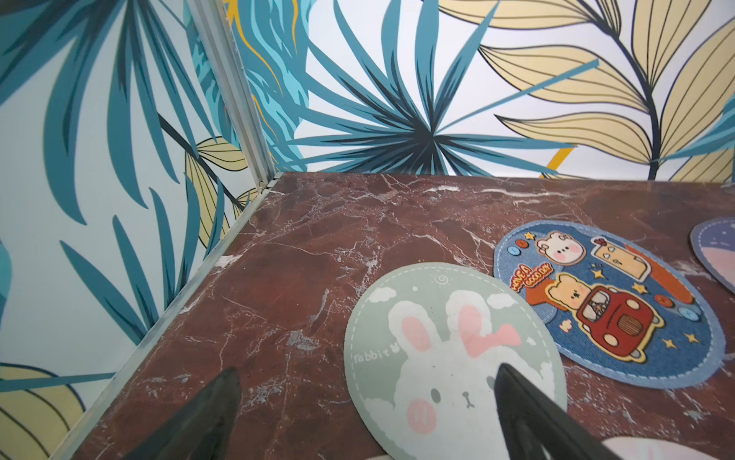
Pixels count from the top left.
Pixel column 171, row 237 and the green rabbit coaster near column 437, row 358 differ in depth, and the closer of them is the green rabbit coaster near column 437, row 358.
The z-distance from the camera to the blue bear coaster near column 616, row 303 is 244 millimetres.
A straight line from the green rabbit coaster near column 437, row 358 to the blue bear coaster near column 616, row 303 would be 183 millimetres long.
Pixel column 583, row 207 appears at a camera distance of 348 millimetres.
